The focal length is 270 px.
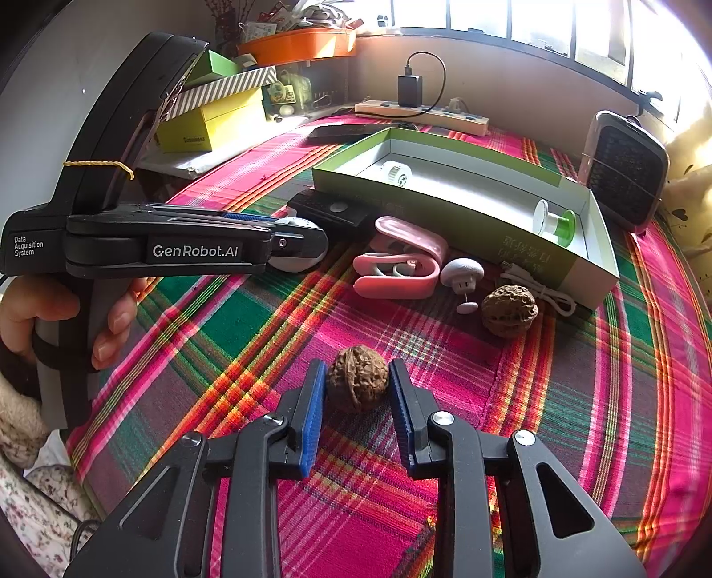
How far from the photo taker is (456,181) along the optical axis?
248 mm

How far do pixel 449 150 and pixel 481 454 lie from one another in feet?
0.96

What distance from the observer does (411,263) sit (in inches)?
6.06

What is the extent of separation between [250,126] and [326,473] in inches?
22.53

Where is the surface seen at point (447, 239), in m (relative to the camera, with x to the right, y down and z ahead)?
(0.064, -0.040, 0.178)

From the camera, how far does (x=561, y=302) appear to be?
14.1 cm

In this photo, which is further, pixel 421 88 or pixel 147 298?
pixel 421 88

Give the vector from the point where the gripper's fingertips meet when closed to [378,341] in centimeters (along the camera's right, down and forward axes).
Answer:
(1.2, -1.4, 1.2)

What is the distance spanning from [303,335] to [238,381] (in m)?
0.04

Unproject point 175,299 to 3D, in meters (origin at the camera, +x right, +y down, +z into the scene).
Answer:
(-0.130, 0.001, 0.170)

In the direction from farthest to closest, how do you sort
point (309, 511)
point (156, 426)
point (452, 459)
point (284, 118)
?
point (284, 118) → point (156, 426) → point (309, 511) → point (452, 459)

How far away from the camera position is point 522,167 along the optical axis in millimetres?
222

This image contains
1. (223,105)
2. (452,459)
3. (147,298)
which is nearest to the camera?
(452,459)

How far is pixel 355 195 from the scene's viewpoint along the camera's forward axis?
19.5 centimetres

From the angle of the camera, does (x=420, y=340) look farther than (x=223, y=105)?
No

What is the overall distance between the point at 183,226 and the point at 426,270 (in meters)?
0.12

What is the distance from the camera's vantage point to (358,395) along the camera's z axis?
10.5 centimetres

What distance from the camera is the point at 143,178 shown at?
711mm

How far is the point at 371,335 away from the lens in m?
0.14

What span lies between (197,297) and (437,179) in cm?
24.1

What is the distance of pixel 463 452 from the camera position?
62 mm

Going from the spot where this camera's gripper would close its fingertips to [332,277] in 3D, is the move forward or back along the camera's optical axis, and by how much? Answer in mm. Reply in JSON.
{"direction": "forward", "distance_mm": 43}

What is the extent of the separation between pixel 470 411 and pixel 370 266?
96mm

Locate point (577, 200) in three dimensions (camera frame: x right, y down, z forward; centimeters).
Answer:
(23.4, -10.2, 20.3)

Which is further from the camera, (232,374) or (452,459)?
(232,374)

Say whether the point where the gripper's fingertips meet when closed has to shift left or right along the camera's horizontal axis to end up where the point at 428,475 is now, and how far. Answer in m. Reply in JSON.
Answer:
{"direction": "right", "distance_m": 0.020}

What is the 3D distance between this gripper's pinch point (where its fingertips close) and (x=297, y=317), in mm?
49
